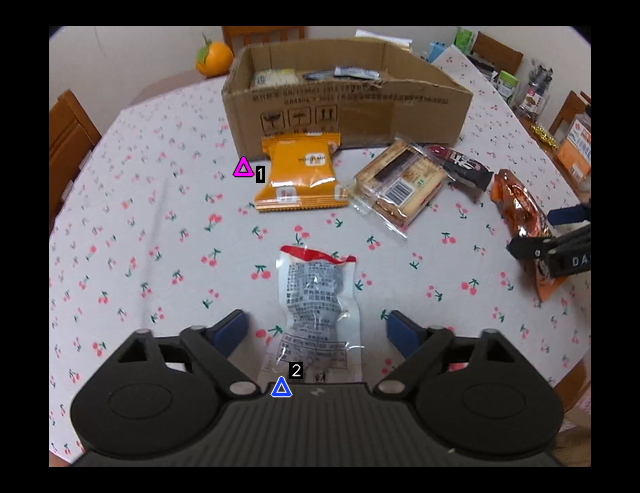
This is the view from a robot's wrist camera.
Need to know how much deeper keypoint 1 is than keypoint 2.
17.1 centimetres
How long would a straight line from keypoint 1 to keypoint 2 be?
21.9 centimetres
